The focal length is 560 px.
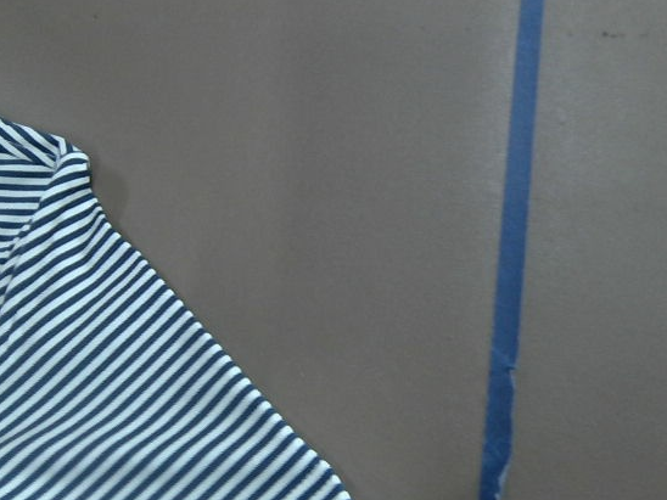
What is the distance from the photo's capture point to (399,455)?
0.207 m

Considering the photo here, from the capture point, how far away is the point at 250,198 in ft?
0.810

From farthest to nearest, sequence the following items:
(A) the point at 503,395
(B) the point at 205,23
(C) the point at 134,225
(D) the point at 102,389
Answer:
(B) the point at 205,23, (C) the point at 134,225, (D) the point at 102,389, (A) the point at 503,395

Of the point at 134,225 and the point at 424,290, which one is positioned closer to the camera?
the point at 424,290

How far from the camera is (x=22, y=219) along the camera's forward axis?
258mm

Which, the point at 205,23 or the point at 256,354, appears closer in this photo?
the point at 256,354

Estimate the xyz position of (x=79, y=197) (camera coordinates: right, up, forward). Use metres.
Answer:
(-0.115, 0.024, 0.257)

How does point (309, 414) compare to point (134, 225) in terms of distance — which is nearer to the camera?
point (309, 414)

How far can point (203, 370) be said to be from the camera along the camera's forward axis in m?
0.227

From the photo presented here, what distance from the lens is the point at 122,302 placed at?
0.240m

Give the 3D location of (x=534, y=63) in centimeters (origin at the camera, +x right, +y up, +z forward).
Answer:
(8.8, 8.1, 24.2)

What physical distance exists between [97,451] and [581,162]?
0.224m

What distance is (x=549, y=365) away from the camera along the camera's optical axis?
0.680 ft

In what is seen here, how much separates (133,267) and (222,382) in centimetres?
6.5

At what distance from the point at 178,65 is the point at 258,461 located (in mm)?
185

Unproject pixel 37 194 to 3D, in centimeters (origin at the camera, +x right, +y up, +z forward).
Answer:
(-13.7, 2.6, 26.2)

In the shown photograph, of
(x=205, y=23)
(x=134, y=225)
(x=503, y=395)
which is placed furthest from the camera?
(x=205, y=23)

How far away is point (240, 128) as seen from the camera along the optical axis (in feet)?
0.844

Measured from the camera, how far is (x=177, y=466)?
217 mm

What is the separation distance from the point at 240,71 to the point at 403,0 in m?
0.084

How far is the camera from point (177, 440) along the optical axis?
0.220 m

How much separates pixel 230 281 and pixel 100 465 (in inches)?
3.36

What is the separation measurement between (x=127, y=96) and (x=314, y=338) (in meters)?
0.151
